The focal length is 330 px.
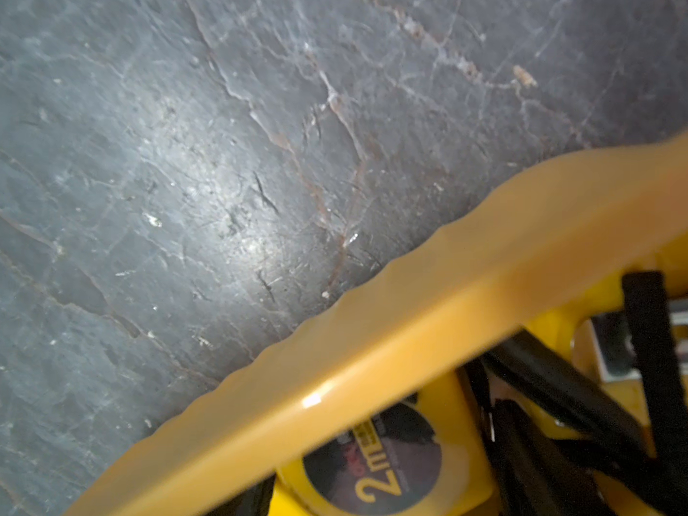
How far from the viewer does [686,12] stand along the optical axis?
0.067m

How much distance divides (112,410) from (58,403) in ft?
0.069

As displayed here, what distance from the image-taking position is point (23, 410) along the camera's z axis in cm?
14.4

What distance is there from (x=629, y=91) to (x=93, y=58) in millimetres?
144

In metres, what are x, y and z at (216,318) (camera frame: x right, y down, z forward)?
(-0.041, 0.019, 0.116)

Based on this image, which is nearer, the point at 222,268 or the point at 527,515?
the point at 527,515

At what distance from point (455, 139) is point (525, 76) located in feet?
0.073

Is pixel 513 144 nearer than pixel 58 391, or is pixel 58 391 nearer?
pixel 513 144

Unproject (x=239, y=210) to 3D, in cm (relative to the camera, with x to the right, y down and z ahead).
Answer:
(-3.1, -1.4, 10.3)

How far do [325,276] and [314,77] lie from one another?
0.053 meters

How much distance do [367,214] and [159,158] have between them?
63mm

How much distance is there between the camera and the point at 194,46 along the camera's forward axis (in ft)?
0.299

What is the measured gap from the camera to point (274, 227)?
10.3 cm

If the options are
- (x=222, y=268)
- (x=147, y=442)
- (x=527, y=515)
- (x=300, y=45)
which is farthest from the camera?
(x=147, y=442)

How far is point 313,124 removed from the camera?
3.60 inches

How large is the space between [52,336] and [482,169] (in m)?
0.155

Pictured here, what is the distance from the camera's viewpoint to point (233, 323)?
116 mm

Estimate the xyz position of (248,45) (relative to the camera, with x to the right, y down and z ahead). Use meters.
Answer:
(-0.025, -0.053, 0.088)

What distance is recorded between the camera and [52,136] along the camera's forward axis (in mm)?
106

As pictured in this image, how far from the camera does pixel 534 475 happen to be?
61 millimetres

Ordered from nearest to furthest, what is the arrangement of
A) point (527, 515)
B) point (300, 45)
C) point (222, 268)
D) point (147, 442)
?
point (527, 515)
point (300, 45)
point (222, 268)
point (147, 442)

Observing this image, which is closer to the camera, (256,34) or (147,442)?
(256,34)

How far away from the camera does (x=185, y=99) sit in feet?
0.315
